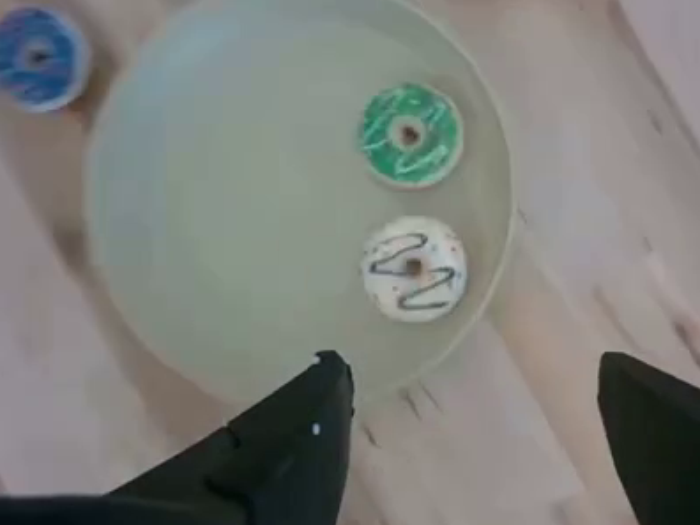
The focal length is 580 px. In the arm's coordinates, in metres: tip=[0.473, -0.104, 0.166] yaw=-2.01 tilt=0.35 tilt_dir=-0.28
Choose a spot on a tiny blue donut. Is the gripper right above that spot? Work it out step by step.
Tiny blue donut: at (38, 52)
Going straight down, the gripper lands at: (464, 314)
Error right in the picture ≈ -0.202 m
Error up in the picture ≈ 0.123 m
Picture right, in the arm's axes = (cos(yaw), sin(yaw)) = (cos(-2.01), sin(-2.01)) = (-0.425, -0.905)
Picture up, in the arm's axes = (-sin(yaw), cos(yaw)) = (0.905, -0.425)
Move = error right · picture right + error up · picture up = -0.202 · (-0.425, -0.905) + 0.123 · (0.905, -0.425) = (0.197, 0.131) m
Goal = tip + move = (0.473, -0.104) + (0.197, 0.131) = (0.670, 0.027) m
Distance to move = √(0.197² + 0.131²) = 0.237 m
Lined up (within 0.02 m)? 0.237 ≥ 0.02, so no
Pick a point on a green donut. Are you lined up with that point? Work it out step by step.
Green donut: at (410, 133)
Going straight down, the gripper lands at: (464, 314)
Error right in the picture ≈ -0.024 m
Error up in the picture ≈ 0.082 m
Picture right, in the arm's axes = (cos(yaw), sin(yaw)) = (cos(-2.01), sin(-2.01)) = (-0.425, -0.905)
Picture up, in the arm's axes = (-sin(yaw), cos(yaw)) = (0.905, -0.425)
Move = error right · picture right + error up · picture up = -0.024 · (-0.425, -0.905) + 0.082 · (0.905, -0.425) = (0.084, -0.013) m
Goal = tip + move = (0.473, -0.104) + (0.084, -0.013) = (0.557, -0.117) m
Distance to move = √(0.084² + (-0.013)²) = 0.085 m
Lined up (within 0.02 m)? 0.085 ≥ 0.02, so no
